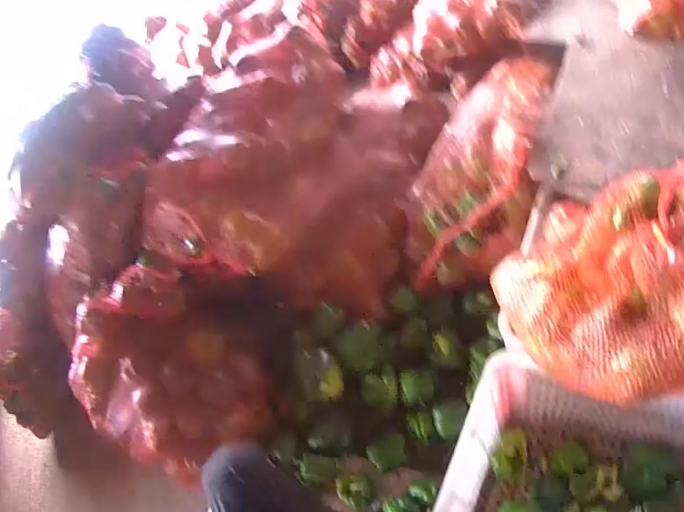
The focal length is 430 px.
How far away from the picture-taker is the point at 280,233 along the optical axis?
3.303 feet

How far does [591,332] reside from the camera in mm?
436

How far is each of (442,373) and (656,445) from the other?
48.8 cm

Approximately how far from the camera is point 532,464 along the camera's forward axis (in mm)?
716

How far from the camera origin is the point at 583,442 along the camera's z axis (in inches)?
26.67

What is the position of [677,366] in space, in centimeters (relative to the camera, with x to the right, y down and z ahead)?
(38.8, 13.5, 37.3)

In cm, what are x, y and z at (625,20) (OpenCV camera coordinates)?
(74.2, -67.9, 84.9)

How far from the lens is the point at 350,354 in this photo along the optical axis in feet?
3.159

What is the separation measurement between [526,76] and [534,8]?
0.359 m

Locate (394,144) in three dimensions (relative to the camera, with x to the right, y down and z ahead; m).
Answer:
(0.149, -0.337, 1.241)

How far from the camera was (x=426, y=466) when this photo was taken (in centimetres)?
81.9

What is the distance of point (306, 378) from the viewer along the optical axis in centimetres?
95.4

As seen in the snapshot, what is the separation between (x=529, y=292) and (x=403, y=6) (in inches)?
70.51

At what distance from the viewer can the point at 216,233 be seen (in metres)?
1.020

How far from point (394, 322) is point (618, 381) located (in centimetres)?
60.2

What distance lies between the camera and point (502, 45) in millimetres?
1272

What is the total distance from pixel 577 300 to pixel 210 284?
33.91 inches
